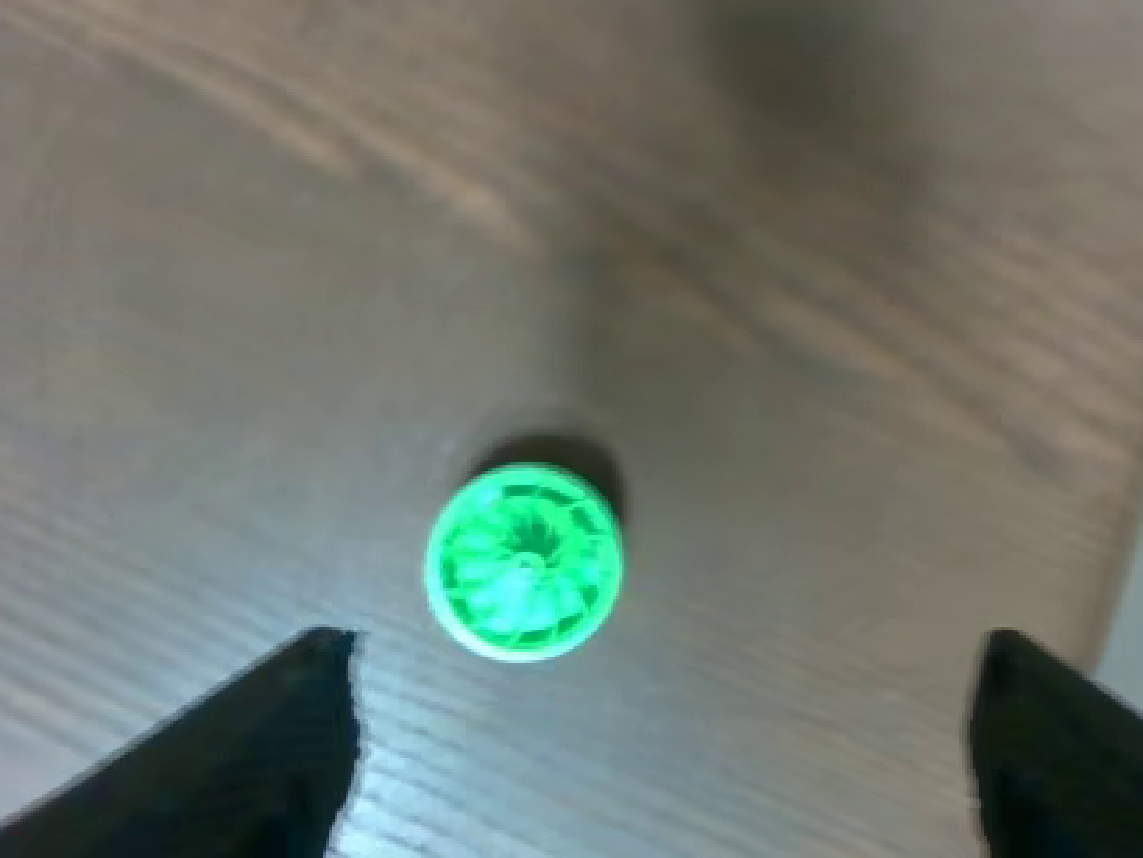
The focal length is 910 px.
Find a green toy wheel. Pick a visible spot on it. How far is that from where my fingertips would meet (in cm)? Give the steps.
Where the fingertips would meet: at (640, 679), depth ≈ 9.5 cm
Green toy wheel: at (522, 566), depth ≈ 23.9 cm
Ahead = object depth - fingertip depth = 23.9 - 9.5 = 14.4 cm
Right of the fingertips ≈ -3.3 cm
Down from the fingertips ≈ 2.1 cm
Straight-line distance = sqrt(ahead^2 + right^2 + down^2) = sqrt(14.4^2 + (-3.3)^2 + 2.1^2) = 14.9 cm
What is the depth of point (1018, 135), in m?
0.30
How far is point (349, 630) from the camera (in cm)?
25.4
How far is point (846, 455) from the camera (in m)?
0.28
